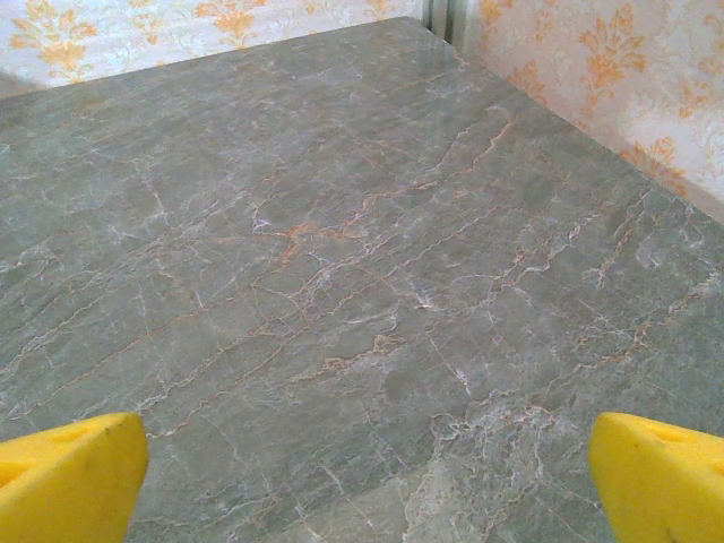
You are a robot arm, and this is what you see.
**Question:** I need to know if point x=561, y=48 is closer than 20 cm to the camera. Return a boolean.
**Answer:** false

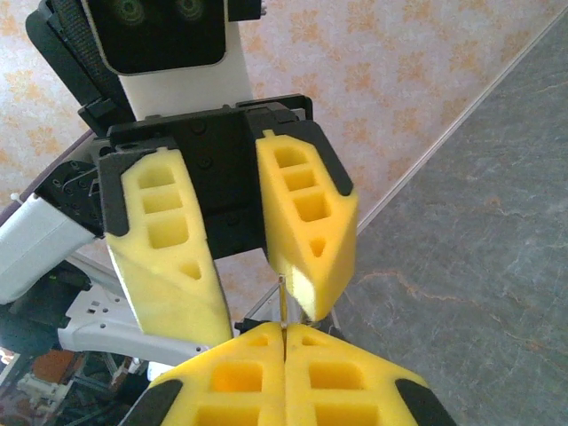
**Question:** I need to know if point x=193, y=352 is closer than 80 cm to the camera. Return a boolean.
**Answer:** true

